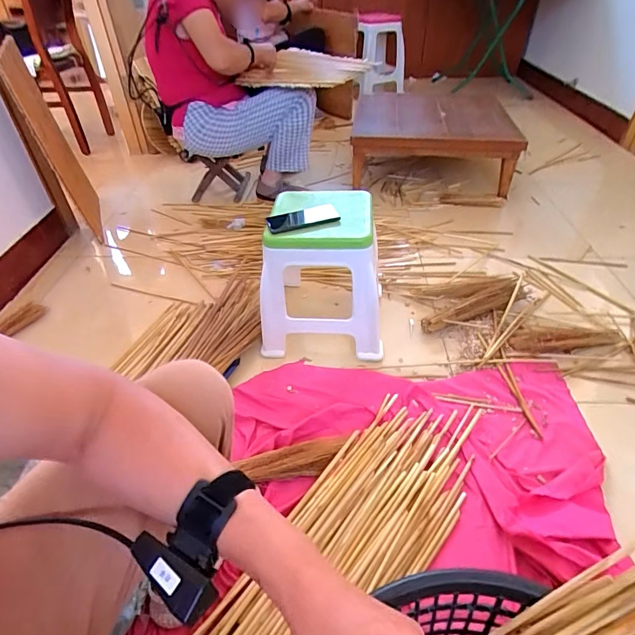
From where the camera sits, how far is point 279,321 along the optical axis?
1.040 m

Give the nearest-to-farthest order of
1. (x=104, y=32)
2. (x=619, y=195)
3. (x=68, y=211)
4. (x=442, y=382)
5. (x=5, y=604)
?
(x=5, y=604) < (x=442, y=382) < (x=68, y=211) < (x=619, y=195) < (x=104, y=32)

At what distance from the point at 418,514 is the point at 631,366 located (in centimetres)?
69.8

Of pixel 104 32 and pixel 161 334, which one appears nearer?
pixel 161 334

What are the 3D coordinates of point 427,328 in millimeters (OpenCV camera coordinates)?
(300, 31, 1127)

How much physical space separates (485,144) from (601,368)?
3.444 feet

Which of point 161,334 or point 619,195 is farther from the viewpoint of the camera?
point 619,195

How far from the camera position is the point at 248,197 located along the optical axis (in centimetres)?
202.2

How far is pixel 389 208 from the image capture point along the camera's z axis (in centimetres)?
176.2

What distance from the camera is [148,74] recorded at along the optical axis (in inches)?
67.71

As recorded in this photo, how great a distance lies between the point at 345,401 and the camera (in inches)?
36.90

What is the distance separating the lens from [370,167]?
6.963 ft

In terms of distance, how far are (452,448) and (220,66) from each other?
54.26 inches

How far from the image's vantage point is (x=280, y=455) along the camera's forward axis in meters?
0.823

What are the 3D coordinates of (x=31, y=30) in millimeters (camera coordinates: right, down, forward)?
(-1440, -1443, 2084)

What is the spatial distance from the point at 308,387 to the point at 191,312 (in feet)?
1.497

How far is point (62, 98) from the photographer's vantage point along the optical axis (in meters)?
2.106

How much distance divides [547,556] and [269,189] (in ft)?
5.509

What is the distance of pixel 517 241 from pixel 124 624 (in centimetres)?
196.5

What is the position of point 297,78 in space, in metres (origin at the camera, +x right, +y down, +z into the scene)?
(-0.081, -0.977, 1.692)

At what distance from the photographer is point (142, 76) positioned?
67.71 inches

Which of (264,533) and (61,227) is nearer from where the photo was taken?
(264,533)

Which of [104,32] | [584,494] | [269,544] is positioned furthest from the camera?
[104,32]
